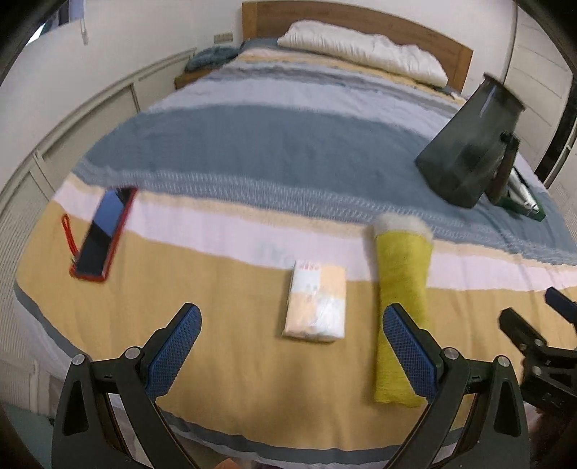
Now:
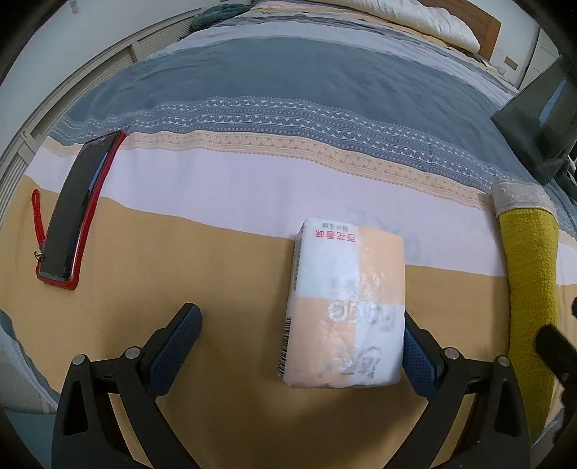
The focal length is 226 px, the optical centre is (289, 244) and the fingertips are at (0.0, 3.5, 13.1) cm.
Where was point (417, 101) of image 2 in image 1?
[331, 162]
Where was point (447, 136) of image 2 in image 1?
[344, 188]
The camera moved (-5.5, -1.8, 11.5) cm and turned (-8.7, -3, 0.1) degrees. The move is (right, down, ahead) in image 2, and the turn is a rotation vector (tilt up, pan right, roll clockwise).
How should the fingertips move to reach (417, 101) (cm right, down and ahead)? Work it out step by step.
Match in image 1: (331, 162)
Lens distortion: too large to triangulate
Depth ≈ 16.8 cm
Right of the camera ≈ 13.0 cm
Down from the camera ≈ -14.5 cm
Offset = (right, down, depth) − fingertips = (13.0, -14.5, 16.8) − (0.0, 3.5, 13.1) = (13.0, -18.0, 3.7) cm
Between the fingers? no
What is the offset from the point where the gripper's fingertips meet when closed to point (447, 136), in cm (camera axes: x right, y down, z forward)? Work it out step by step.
Match in image 1: (344, 188)
Lens distortion: too large to triangulate
Depth ≈ 14.5 cm
Right of the camera ≈ 13.9 cm
Down from the camera ≈ -9.5 cm
Offset = (right, down, depth) − fingertips = (13.9, -9.5, 14.5) − (0.0, 3.5, 13.1) = (13.9, -13.0, 1.4) cm
Between the fingers? no
